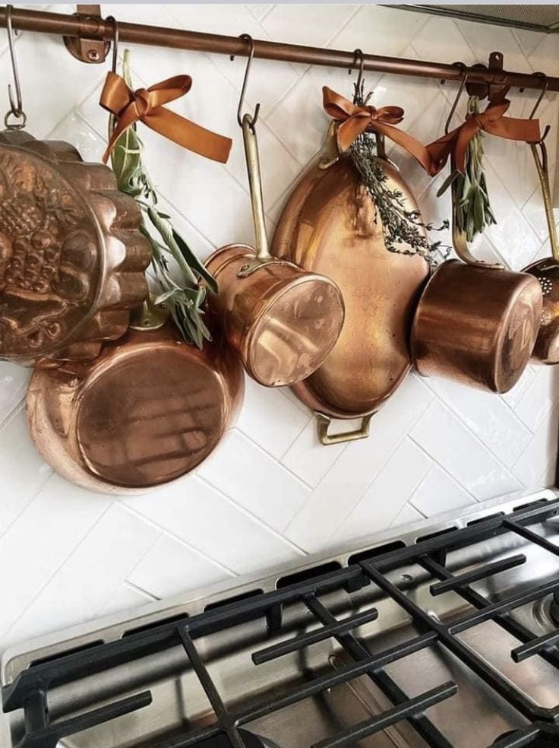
Next, the distance between pixel <203, 548> and the metal s-hook at <244, 87>.
~53.2 cm
Give me the range from the camera to the ribbon bow at <159, 115>.
~102.9 cm
Tell me the distance from the viewpoint to the metal s-hook at <244, 87>.
~109.4 cm
Of pixel <415, 47> and the copper saucepan at <273, 301>, which lies nearer to the camera?
the copper saucepan at <273, 301>
